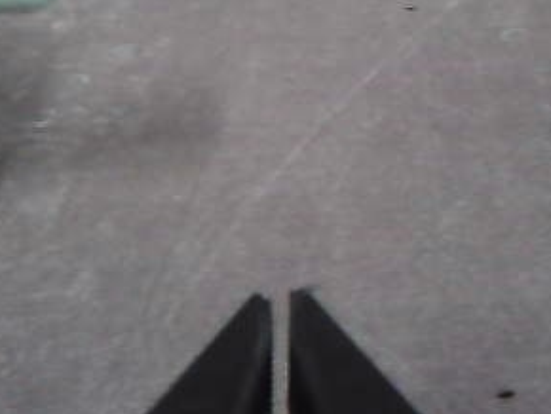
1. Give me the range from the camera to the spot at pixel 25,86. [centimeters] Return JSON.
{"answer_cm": 41.1}
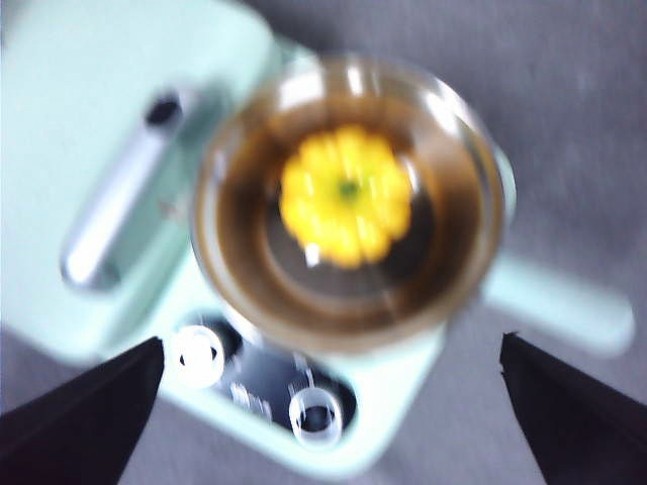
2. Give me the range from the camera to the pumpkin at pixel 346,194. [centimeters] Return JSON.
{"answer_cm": 25.9}
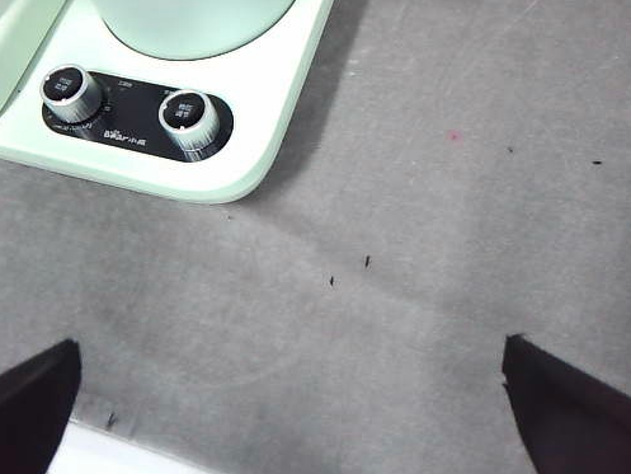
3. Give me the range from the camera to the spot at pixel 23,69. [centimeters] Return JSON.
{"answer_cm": 38.6}
